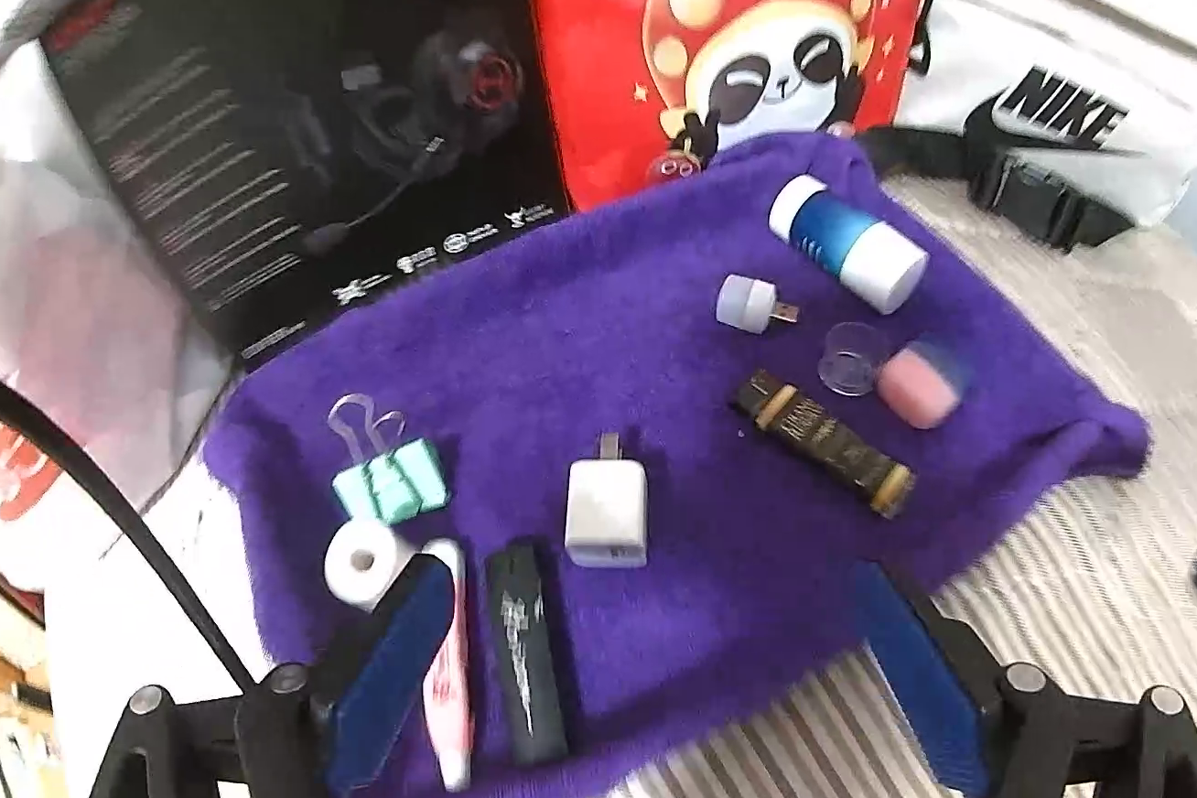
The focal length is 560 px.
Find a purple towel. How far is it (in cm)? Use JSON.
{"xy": [573, 341], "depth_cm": 25.0}
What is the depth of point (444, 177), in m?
0.24
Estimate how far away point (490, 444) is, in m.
0.23
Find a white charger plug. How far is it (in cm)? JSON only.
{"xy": [606, 512], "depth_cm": 18.0}
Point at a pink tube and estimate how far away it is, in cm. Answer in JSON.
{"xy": [447, 678], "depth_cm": 16.3}
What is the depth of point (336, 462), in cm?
21.7
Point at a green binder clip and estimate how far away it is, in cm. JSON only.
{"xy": [390, 482], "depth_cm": 20.0}
